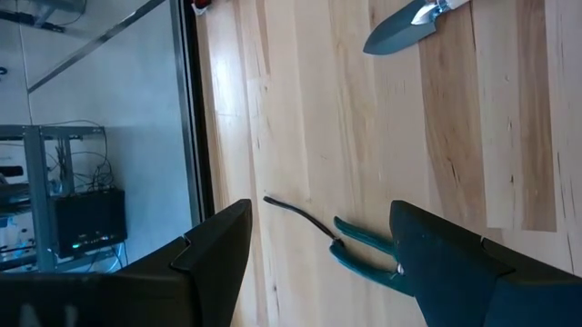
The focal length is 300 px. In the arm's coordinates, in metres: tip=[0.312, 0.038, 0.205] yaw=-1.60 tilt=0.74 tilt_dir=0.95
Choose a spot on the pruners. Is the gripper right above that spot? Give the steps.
Pruners: pixel (364, 268)
Spot straight below the gripper: (437, 193)
Offset right in the picture ≈ -0.071 m
Offset up in the picture ≈ -0.081 m
Picture right, in the arm's axes = (cos(yaw), sin(yaw)) = (cos(-1.60), sin(-1.60)) = (-0.029, -1.000)
Picture up, in the arm's axes = (-sin(yaw), cos(yaw)) = (1.000, -0.029)
Move = offset right × picture right + offset up × picture up = -0.071 × (-0.029, -1.000) + (-0.081) × (1.000, -0.029) = (-0.079, 0.073) m
New position = tip + move = (0.312, 0.038) + (-0.079, 0.073) = (0.233, 0.111) m
Length of the move = √((-0.079)² + 0.073²) = 0.108 m
Lined up (within 0.02 m)? 0.108 ≥ 0.02, so no
